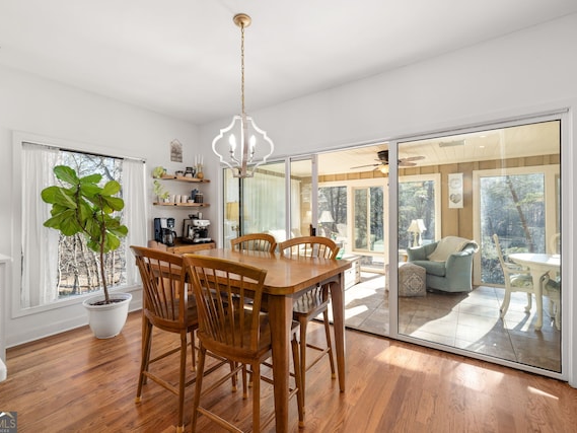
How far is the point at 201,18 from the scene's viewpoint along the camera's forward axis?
2.14 meters

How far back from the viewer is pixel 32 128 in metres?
2.88

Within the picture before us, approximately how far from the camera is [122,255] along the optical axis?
3720mm

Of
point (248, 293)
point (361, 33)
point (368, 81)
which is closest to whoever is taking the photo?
point (248, 293)

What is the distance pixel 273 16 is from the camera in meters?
2.14

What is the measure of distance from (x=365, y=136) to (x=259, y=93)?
4.51 ft

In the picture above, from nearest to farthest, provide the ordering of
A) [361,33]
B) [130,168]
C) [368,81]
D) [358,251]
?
1. [361,33]
2. [368,81]
3. [130,168]
4. [358,251]

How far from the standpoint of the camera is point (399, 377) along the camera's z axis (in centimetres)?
231

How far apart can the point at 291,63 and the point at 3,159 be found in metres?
2.96

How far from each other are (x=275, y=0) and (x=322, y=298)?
7.02ft

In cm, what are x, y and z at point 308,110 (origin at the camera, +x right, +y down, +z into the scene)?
(24, -129, 352)

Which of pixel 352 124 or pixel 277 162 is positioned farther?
pixel 277 162

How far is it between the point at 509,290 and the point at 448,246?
0.56 meters

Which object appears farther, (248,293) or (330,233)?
(330,233)

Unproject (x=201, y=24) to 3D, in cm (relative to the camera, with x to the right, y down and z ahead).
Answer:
(-68, -148, 221)

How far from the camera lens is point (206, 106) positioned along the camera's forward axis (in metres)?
3.88

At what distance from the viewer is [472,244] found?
2.68 metres

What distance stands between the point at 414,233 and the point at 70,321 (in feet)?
12.6

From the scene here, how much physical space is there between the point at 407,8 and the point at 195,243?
354cm

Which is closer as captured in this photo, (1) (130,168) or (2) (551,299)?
(2) (551,299)

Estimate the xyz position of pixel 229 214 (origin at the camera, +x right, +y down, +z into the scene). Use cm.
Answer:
(-89, -3, 434)

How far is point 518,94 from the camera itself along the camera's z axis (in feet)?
7.85

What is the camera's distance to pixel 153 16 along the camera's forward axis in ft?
6.90
